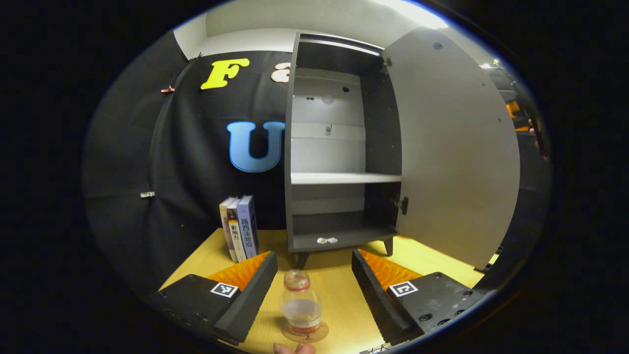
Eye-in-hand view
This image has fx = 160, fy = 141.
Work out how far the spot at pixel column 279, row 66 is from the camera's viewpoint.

78.3 centimetres

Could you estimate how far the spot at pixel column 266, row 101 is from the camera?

76.1 centimetres

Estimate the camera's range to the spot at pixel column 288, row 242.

39.2 centimetres

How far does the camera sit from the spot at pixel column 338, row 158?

68.0 centimetres

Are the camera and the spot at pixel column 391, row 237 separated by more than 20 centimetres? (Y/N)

Y

